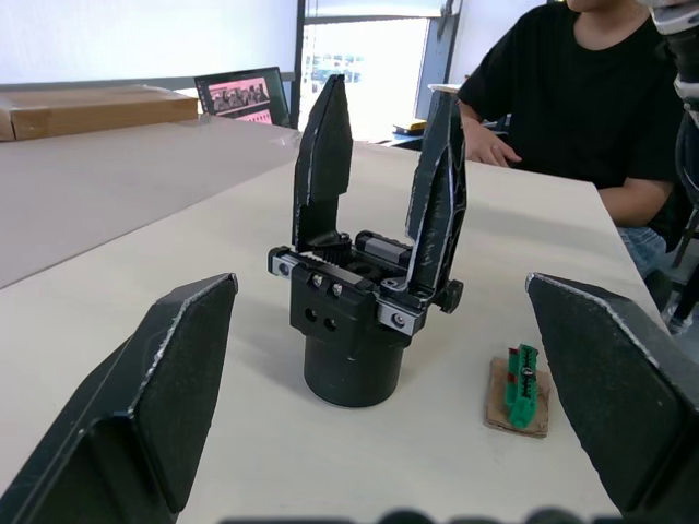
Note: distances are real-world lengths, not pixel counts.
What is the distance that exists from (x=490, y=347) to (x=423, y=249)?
0.124 meters

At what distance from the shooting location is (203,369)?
3.12 inches

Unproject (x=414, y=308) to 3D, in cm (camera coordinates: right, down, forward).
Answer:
(2.4, 1.8, 16.1)

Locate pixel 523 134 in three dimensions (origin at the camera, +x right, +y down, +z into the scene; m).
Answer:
(0.367, -0.263, 0.899)

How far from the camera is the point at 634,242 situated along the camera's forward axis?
0.828m

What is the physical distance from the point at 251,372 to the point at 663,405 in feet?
0.592

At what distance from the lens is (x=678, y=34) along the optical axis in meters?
0.278

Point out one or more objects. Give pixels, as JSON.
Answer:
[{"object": "table", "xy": [535, 218]}]

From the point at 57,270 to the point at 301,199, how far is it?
0.618ft

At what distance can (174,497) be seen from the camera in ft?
0.220

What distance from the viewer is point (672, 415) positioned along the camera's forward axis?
0.060 m

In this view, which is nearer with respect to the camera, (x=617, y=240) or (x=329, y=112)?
(x=329, y=112)

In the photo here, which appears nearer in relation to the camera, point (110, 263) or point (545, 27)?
point (110, 263)

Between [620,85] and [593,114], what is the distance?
2.54 inches

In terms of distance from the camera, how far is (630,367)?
0.221ft

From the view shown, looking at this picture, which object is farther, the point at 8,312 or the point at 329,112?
the point at 8,312

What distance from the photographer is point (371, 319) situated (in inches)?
6.53

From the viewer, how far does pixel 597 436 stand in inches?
2.94
